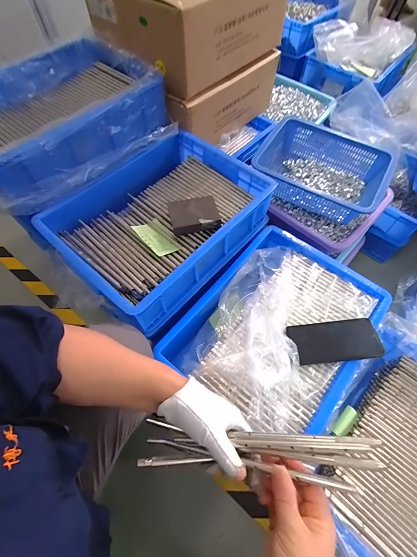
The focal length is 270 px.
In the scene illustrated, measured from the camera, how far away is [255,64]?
72.6 centimetres

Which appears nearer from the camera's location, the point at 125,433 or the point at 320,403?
the point at 125,433

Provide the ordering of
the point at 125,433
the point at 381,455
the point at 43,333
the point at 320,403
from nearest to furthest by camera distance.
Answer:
the point at 43,333 < the point at 125,433 < the point at 320,403 < the point at 381,455

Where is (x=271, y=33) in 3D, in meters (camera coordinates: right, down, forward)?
(0.163, -0.633, 0.711)

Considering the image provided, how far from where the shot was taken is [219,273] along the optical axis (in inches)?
23.31

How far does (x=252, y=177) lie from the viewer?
60.0 centimetres

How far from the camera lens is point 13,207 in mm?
503

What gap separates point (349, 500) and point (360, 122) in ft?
3.51

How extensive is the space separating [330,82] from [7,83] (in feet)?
3.60

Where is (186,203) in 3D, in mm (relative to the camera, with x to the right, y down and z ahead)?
(-45, -154, 566)

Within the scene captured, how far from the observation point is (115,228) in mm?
554

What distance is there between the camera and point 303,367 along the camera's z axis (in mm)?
500

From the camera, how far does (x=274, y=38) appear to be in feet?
2.40

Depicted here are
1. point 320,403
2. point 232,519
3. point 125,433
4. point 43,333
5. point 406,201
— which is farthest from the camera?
point 406,201

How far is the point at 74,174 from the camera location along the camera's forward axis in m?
0.53

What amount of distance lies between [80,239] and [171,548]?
2.377ft

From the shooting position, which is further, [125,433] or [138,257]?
[138,257]

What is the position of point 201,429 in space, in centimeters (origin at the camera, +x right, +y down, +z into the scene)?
(-0.8, 15.9, 29.1)

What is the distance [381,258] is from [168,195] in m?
0.76

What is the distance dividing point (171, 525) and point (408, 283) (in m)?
0.94

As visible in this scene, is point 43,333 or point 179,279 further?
point 179,279

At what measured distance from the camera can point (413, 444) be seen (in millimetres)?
543

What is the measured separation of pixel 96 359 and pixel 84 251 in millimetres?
277
